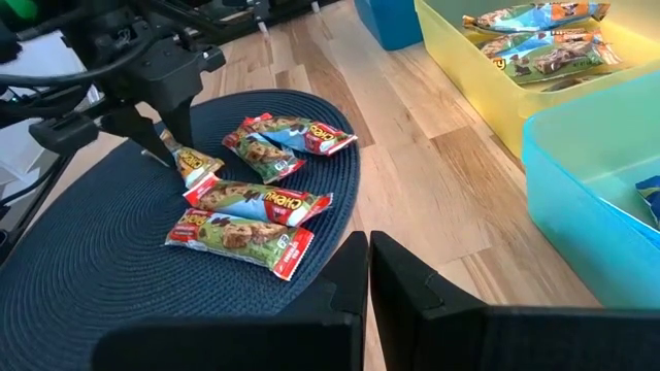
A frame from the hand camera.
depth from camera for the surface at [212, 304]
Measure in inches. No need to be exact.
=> ~10 in
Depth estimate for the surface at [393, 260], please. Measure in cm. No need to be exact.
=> ~8 cm
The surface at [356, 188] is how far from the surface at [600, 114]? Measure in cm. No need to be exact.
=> ~17 cm
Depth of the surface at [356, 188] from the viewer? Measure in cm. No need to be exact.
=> ~29 cm
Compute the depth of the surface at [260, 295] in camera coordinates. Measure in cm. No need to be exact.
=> ~24 cm
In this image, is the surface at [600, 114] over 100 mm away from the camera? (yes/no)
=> yes
